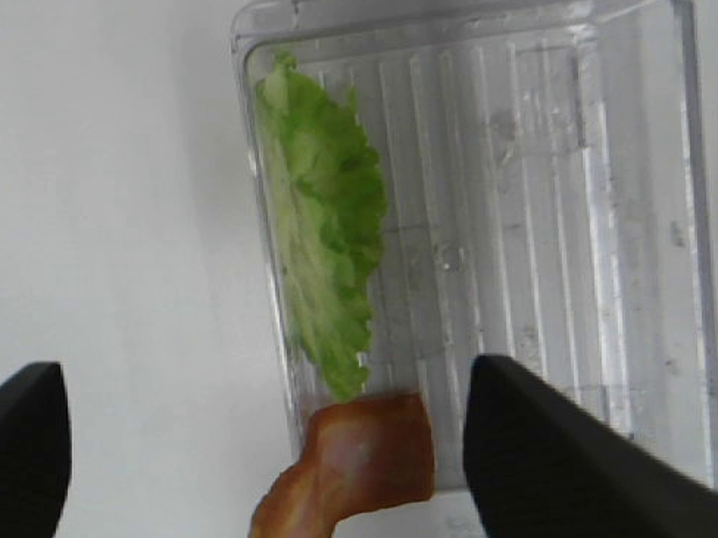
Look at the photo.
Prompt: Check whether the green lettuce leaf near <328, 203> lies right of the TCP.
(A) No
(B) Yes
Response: B

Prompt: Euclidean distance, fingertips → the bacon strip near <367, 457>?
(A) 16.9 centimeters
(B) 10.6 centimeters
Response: A

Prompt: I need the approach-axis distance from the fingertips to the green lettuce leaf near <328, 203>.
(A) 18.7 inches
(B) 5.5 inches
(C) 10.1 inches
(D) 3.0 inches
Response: D

